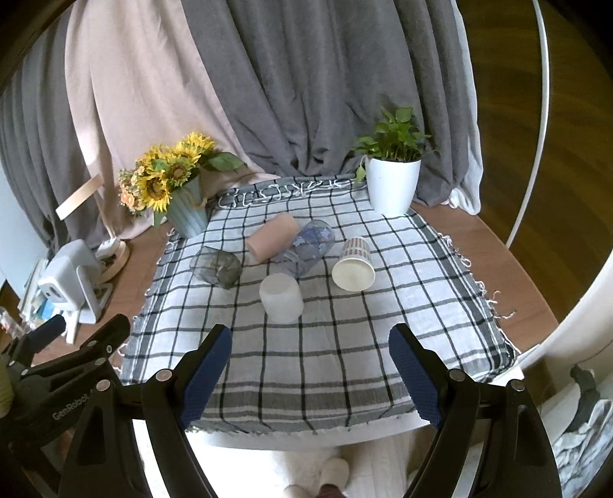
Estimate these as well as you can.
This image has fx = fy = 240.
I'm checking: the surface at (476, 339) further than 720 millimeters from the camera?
nope
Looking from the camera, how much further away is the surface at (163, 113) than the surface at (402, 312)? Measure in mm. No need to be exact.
With the surface at (402, 312) set to zero depth, the surface at (163, 113) sits at 100 millimeters.
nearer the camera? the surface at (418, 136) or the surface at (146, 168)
Between the surface at (418, 136) and the surface at (146, 168), the one that comes first in depth is the surface at (146, 168).
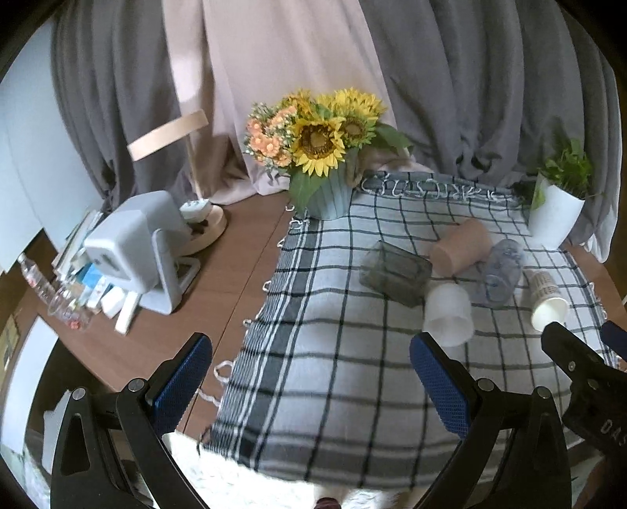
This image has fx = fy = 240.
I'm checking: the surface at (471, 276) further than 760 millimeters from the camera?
nope
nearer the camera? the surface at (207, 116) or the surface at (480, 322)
Between the surface at (207, 116) and the surface at (480, 322), the one that comes first in depth is the surface at (480, 322).
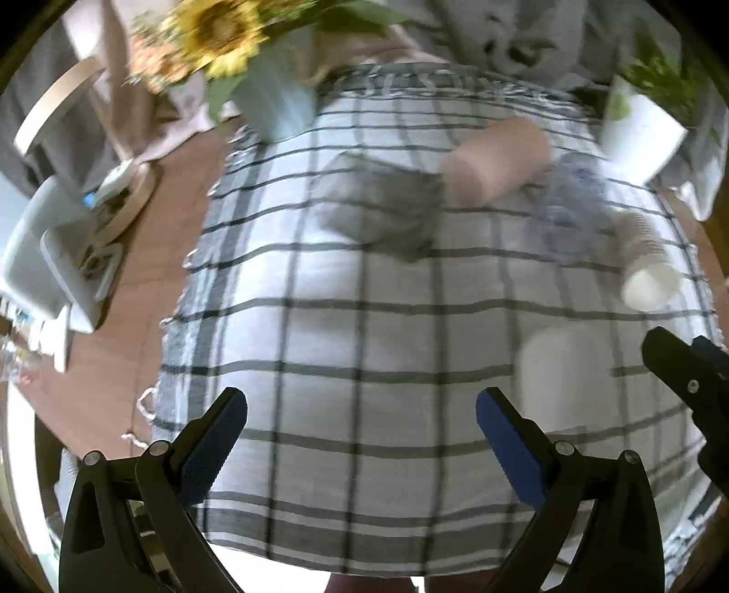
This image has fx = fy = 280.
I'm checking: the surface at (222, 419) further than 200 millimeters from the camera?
nope
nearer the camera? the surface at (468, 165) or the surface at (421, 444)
Between the surface at (468, 165) and the surface at (421, 444), the one that comes first in depth is the surface at (421, 444).
